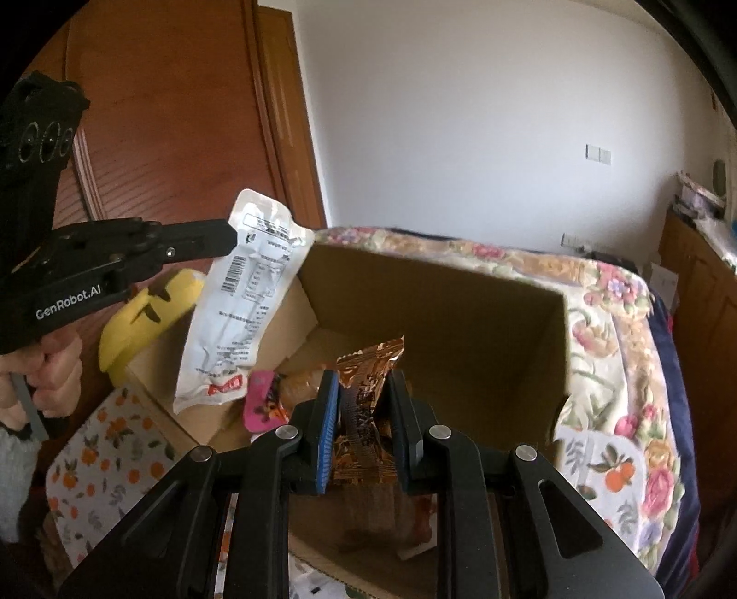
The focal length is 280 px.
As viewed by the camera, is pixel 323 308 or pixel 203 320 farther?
pixel 323 308

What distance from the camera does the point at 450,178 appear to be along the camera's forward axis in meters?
1.616

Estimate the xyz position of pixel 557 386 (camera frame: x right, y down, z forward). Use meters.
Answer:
(0.119, 0.049, 0.137)

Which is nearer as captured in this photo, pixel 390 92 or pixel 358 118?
pixel 390 92

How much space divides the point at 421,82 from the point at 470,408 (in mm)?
1811

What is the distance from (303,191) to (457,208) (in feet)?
3.529

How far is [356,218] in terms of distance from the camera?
2143 mm

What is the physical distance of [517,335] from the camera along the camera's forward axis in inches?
8.98

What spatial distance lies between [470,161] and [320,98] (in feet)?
3.766

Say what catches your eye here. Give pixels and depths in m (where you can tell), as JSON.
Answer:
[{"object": "pouch", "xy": [239, 300], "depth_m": 0.175}, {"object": "pink packet", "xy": [262, 406], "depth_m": 0.254}, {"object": "open cardboard box", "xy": [442, 295], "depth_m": 0.253}, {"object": "yellow plush toy", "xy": [147, 318], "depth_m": 0.543}, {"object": "brown-orange snack packet", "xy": [369, 396], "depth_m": 0.109}, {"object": "orange-print cloth", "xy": [106, 446]}]

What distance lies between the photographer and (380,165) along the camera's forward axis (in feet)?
5.880

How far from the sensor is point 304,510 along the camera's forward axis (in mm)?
188

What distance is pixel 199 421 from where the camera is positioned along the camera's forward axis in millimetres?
240

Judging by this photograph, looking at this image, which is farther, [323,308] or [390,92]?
[390,92]

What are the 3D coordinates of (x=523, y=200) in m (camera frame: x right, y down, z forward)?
(0.999, -0.640, 1.454)

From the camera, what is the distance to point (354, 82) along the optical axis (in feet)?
4.842

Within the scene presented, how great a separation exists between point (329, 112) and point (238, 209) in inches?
80.31

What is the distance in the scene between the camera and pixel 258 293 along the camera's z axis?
0.183 m
